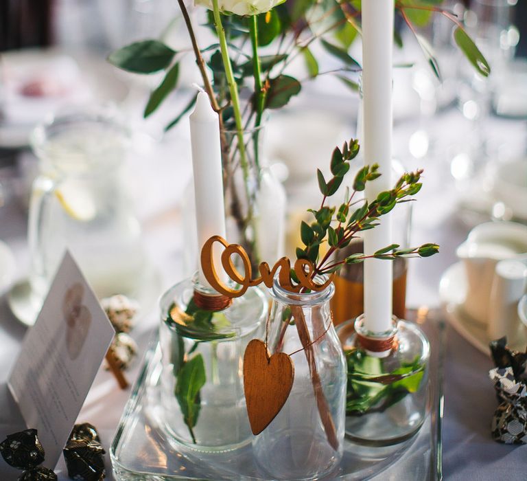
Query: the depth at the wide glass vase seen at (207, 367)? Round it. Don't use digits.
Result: Seventy-seven centimetres
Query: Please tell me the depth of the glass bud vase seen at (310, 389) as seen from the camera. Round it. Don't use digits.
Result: Seventy-three centimetres
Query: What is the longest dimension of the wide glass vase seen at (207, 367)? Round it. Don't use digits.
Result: Twelve centimetres
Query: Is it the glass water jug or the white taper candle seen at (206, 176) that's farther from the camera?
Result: The glass water jug
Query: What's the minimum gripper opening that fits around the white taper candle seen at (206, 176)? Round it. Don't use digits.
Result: Two centimetres
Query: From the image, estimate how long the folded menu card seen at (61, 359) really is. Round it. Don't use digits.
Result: Sixteen centimetres
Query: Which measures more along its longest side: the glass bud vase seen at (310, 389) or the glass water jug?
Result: The glass water jug
